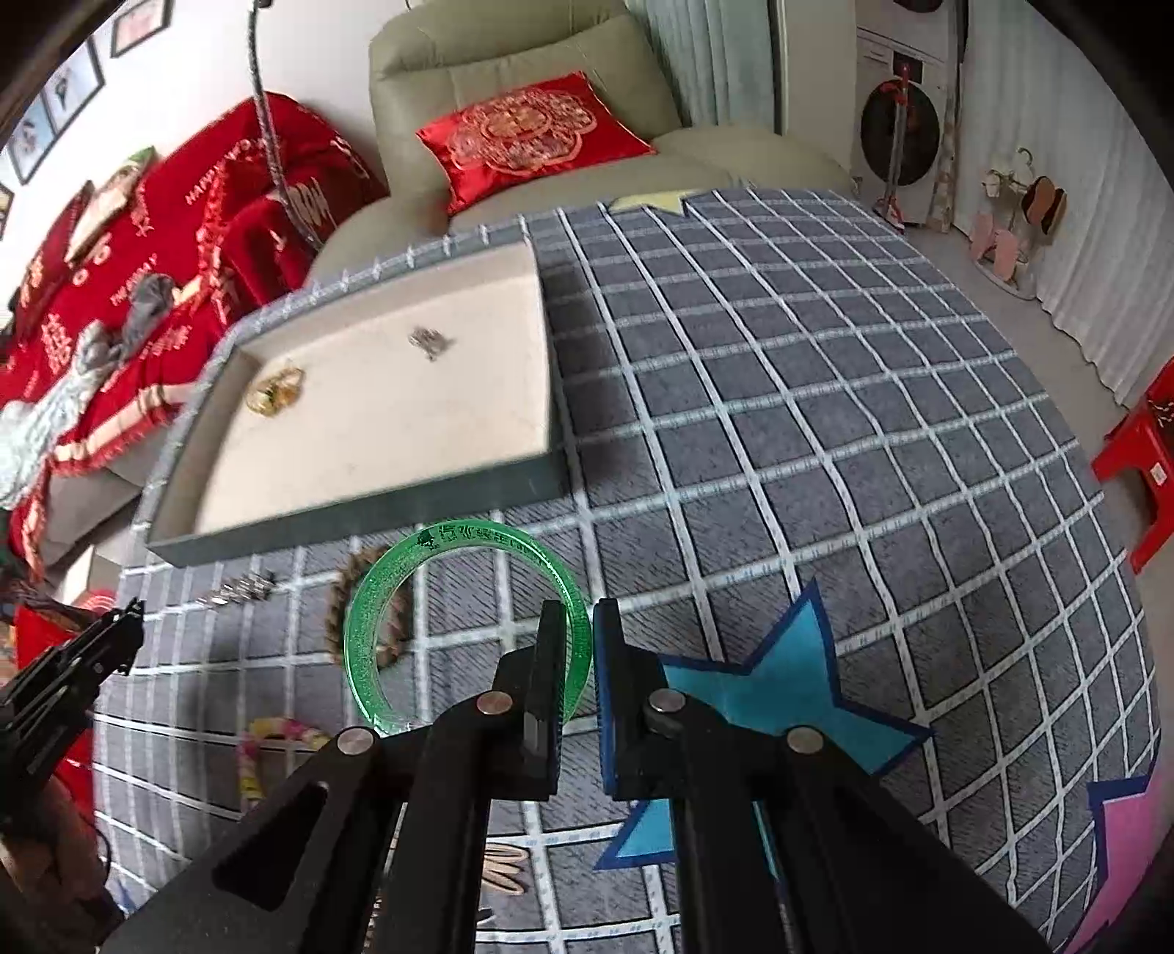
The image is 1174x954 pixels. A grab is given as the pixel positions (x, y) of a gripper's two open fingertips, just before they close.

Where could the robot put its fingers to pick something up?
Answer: [[392, 370], [459, 315]]

